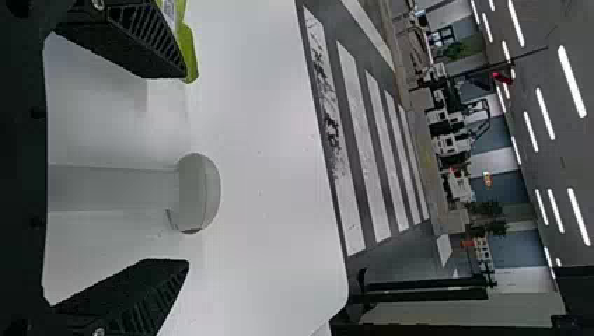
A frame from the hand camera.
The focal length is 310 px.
> So is the scanner near (195, 192) further from the camera than 0.13 meters, would you say? Return a boolean.
True
> How far into the scene is point (533, 287), counting from the camera? Use m.
11.54 meters.
> Estimate how far from the lens point (213, 224) is. Use m.
0.34 meters.
